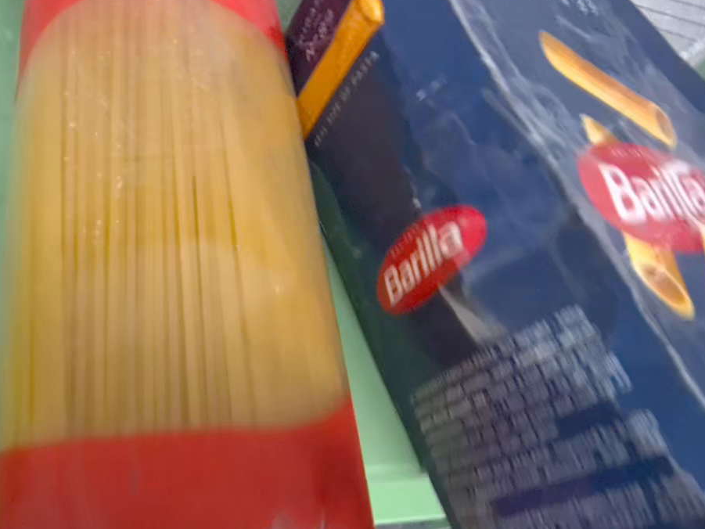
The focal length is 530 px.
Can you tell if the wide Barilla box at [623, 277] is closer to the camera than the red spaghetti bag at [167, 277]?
no
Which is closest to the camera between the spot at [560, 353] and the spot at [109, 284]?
spot at [109, 284]
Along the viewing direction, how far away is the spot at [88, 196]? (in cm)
9.0
